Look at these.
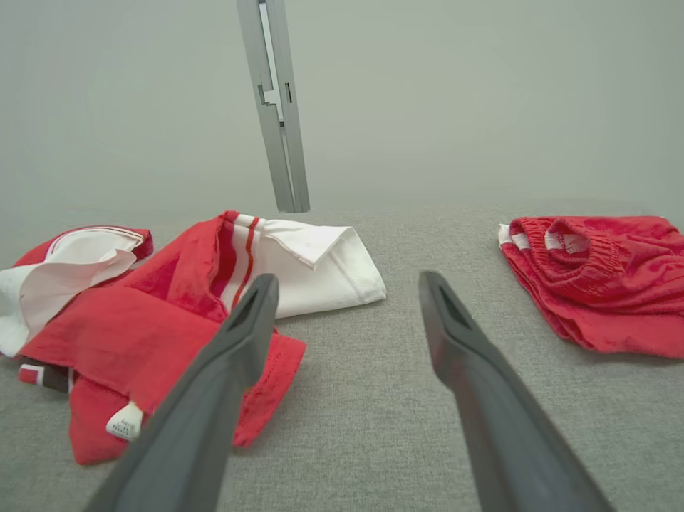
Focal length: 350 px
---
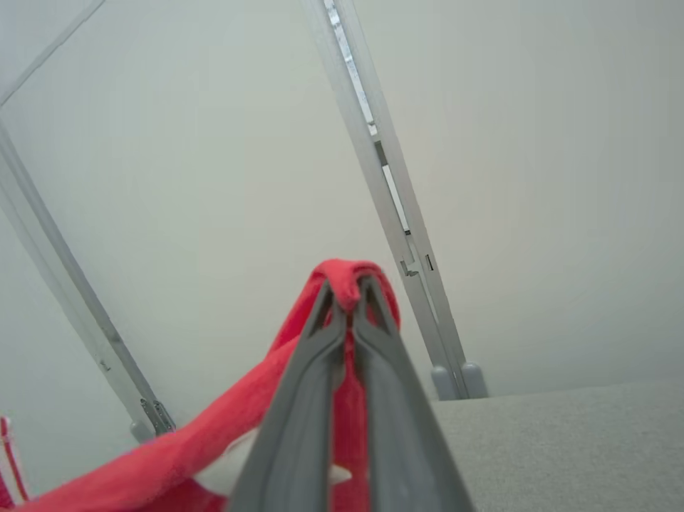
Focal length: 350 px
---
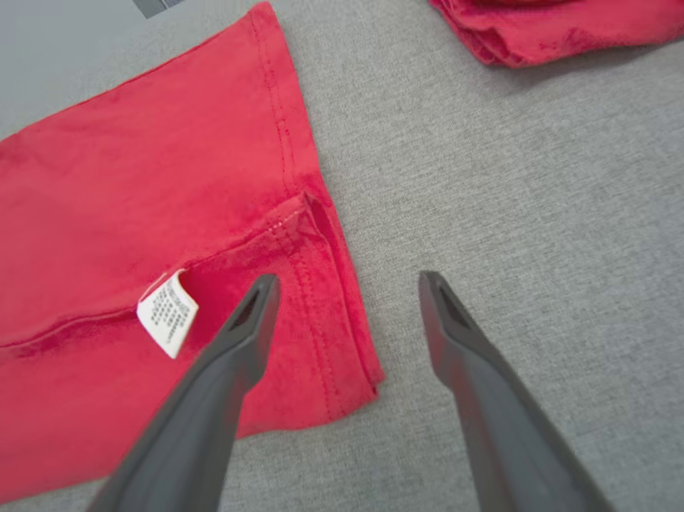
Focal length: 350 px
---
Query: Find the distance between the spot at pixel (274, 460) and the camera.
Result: Approx. 12.9 centimeters
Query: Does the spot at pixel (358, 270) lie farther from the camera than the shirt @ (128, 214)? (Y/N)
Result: N
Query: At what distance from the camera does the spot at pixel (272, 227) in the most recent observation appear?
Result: Approx. 14.7 centimeters
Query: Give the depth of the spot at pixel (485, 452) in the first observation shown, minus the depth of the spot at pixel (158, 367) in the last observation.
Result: -8.1 centimeters
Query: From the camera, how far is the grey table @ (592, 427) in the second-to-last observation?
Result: Approx. 38.1 centimeters
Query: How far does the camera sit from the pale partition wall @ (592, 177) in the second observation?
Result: Approx. 57.8 centimeters
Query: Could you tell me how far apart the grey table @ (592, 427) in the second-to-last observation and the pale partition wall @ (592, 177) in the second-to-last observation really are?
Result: Approx. 39.8 centimeters
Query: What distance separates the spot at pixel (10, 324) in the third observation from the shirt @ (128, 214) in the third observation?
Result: Approx. 8.6 centimeters
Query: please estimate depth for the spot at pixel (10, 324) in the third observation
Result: Approx. 17.8 centimeters
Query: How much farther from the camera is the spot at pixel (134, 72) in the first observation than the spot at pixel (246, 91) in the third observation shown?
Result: 44.8 centimeters
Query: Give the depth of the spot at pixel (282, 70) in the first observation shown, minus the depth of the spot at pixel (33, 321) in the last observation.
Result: 47.2 centimeters
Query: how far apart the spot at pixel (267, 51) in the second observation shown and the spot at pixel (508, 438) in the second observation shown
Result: Approx. 73.0 centimeters
